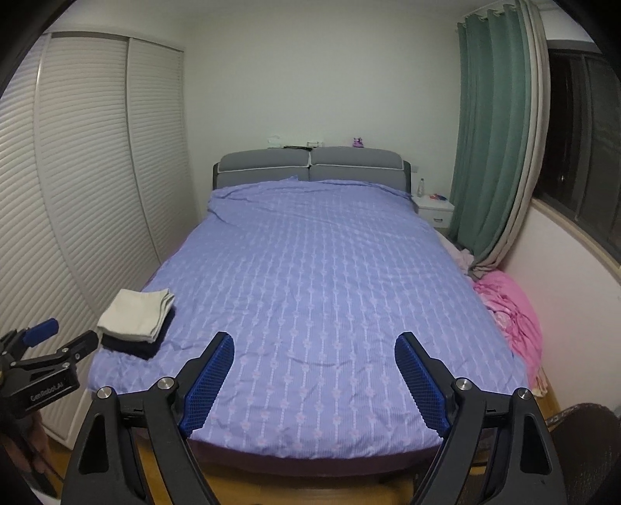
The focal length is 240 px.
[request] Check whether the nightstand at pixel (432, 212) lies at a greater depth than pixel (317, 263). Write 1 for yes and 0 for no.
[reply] 1
